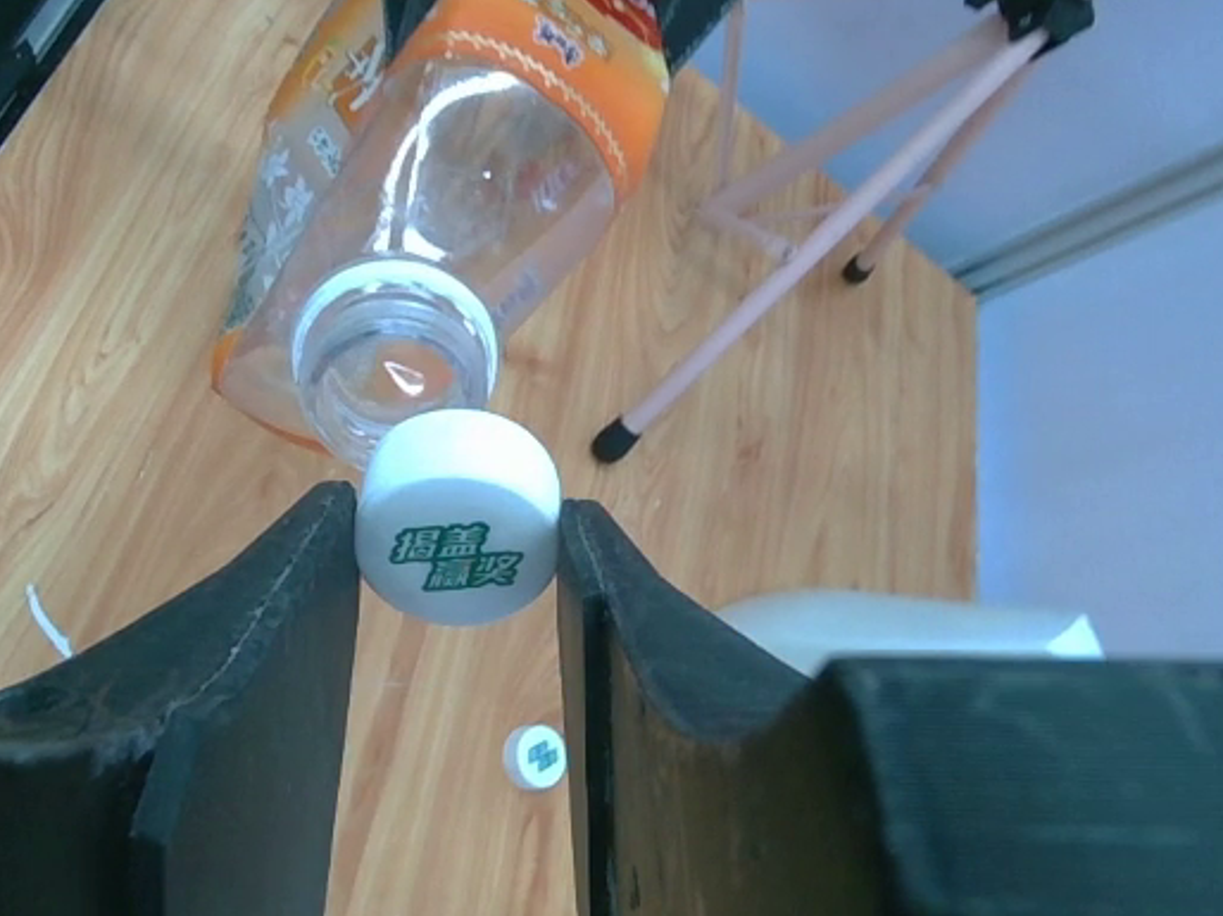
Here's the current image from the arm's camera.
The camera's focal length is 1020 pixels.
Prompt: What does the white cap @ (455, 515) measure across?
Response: 2.6 centimetres

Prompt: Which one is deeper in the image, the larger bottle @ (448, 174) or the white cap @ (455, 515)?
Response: the larger bottle

